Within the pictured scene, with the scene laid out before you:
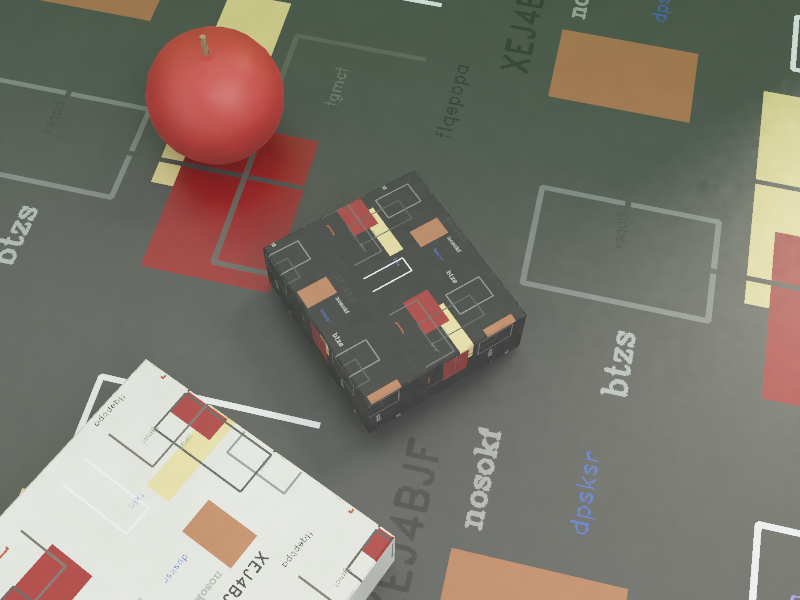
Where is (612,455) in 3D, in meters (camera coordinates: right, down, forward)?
(0.085, 0.062, 0.427)

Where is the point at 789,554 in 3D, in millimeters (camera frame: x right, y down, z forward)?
(149, 97, 409)

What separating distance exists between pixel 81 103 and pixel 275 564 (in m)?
0.254

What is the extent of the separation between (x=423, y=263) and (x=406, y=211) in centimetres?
2.6

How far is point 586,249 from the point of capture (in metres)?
0.473

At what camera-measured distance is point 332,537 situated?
0.377 m

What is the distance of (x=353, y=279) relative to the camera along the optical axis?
16.96 inches

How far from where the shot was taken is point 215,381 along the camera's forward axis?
44.1 centimetres

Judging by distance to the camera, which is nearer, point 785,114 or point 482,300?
point 482,300

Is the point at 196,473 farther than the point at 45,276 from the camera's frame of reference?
No

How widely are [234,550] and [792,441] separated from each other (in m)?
0.225

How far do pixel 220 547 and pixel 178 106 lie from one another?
0.612ft

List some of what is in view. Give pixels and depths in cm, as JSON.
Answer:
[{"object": "box", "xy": [393, 299], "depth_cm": 42.7}]

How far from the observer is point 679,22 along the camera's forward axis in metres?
0.537

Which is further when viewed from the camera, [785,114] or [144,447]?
[785,114]

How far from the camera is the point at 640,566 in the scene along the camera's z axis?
406 mm

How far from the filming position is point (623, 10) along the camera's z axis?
0.541 m

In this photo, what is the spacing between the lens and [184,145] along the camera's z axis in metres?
0.462
